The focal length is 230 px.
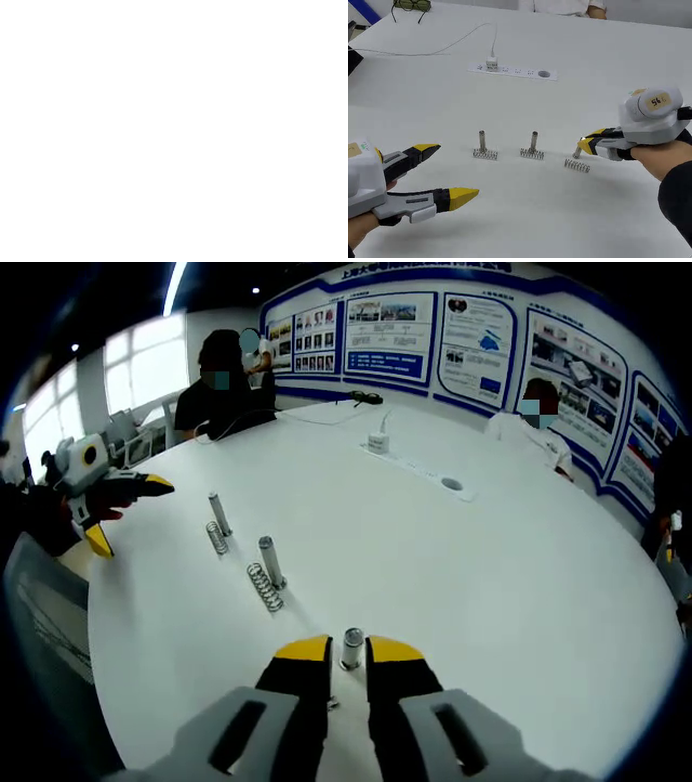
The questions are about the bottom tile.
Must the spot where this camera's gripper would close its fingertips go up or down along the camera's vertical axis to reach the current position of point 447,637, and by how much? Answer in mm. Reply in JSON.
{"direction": "down", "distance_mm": 32}

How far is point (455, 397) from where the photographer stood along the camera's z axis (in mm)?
1658

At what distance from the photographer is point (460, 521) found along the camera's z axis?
0.29 m

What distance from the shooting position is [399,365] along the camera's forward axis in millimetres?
1854

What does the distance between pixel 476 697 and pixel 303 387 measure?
12.609ft

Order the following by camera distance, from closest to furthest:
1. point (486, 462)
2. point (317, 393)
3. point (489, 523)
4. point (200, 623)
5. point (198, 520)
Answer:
point (200, 623) → point (198, 520) → point (489, 523) → point (486, 462) → point (317, 393)

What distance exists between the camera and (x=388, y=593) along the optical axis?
203 millimetres

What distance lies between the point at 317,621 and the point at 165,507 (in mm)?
324

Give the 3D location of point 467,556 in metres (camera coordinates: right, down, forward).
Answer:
(0.138, 0.033, 0.242)

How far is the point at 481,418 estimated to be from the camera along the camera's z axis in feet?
5.22

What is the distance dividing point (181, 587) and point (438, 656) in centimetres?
25.8

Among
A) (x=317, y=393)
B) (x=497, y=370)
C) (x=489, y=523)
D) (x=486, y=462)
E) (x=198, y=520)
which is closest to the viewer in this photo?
(x=198, y=520)

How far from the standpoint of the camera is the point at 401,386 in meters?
1.99

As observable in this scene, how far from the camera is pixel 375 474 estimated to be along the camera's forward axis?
1.232ft

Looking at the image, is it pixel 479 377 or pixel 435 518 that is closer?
pixel 435 518

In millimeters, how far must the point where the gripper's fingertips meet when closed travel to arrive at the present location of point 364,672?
52

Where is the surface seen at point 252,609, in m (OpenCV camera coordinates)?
(-0.088, 0.072, 0.182)

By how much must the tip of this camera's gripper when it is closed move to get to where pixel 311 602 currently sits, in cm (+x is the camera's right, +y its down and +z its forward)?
(-3.8, 0.3, 6.7)

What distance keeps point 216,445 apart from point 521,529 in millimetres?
691

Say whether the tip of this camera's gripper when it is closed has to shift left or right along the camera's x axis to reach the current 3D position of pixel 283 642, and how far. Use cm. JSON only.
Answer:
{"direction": "left", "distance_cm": 5.8}

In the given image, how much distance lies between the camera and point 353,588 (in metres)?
0.21

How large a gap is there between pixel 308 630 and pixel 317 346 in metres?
3.47

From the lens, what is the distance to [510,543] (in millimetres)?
263

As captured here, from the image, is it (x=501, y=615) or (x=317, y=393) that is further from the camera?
(x=317, y=393)

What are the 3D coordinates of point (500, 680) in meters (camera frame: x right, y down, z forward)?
(0.129, 0.130, 0.131)

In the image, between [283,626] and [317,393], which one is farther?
[317,393]

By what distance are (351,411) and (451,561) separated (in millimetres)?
697
